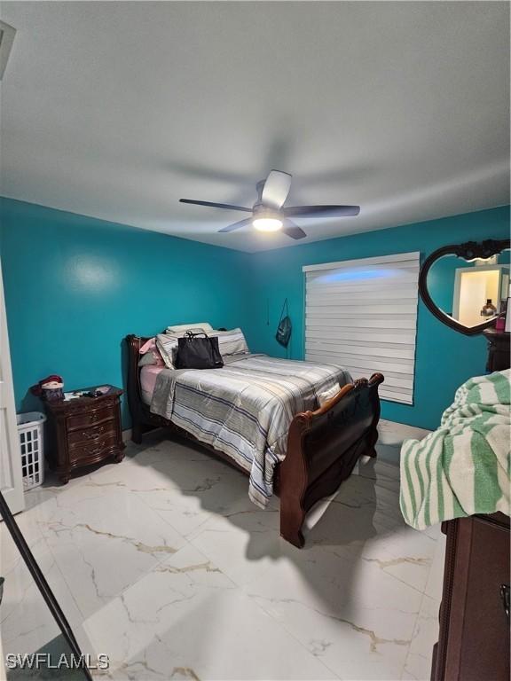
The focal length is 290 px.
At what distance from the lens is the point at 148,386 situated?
308 cm

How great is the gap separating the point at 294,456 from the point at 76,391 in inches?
88.2

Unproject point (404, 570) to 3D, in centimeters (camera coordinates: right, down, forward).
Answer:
(84, 129, 161)

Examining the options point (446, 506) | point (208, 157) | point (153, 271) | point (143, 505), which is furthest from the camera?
point (153, 271)

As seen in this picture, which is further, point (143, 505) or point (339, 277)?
point (339, 277)

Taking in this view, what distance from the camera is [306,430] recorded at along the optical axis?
5.53ft

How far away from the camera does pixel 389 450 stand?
2.92 metres

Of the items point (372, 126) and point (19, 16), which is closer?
point (19, 16)

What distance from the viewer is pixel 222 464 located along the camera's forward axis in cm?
273

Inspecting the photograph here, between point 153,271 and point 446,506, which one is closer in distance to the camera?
point 446,506

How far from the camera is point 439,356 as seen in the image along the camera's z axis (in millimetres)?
3096

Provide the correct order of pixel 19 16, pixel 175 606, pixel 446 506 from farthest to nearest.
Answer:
pixel 175 606 > pixel 19 16 > pixel 446 506

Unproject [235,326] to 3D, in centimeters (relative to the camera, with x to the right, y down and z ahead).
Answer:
(-32, -22, 457)

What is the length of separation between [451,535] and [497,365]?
1.46 meters

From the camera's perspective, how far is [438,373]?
3.12m

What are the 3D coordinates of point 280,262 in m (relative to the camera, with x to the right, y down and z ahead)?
(0.39, -1.19, 4.39)

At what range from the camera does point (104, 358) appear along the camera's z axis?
3.03m

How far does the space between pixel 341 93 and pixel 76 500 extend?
3.04 m

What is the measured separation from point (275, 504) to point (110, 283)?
2.63 metres

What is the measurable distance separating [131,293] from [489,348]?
3.23m

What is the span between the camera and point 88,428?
99.7 inches

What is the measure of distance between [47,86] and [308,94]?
3.64 feet

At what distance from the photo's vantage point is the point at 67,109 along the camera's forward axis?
1.35 metres
